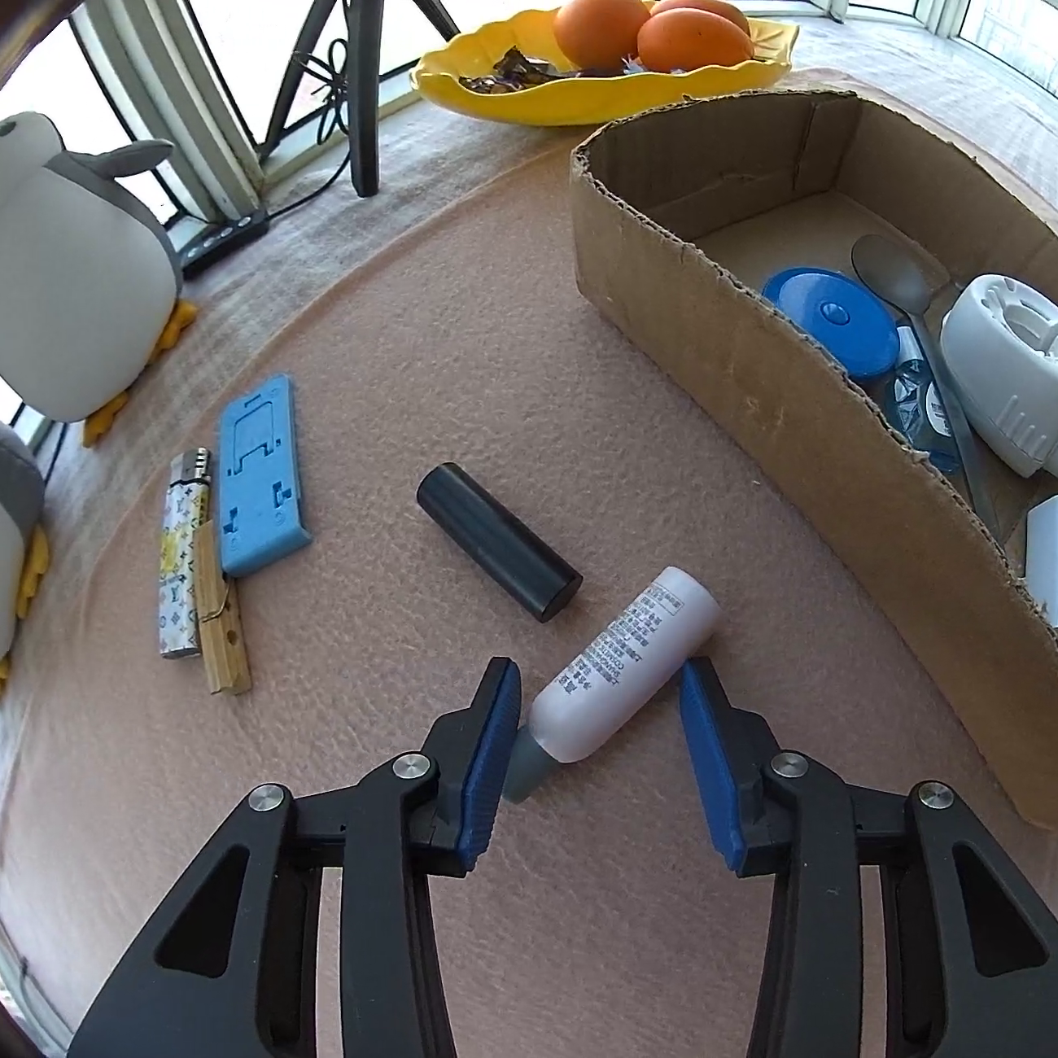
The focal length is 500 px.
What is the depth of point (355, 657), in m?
0.13
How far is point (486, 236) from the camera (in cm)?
18.5
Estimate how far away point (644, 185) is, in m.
0.14
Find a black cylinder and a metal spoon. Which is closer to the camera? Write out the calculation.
Black cylinder: pixel (499, 542), depth ≈ 12.9 cm
Metal spoon: pixel (892, 273), depth ≈ 15.1 cm
Comparison: 12.9 < 15.1
Closer: black cylinder
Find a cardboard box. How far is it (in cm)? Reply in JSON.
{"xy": [774, 391], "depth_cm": 10.4}
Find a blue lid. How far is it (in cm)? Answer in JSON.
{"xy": [831, 322], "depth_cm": 13.7}
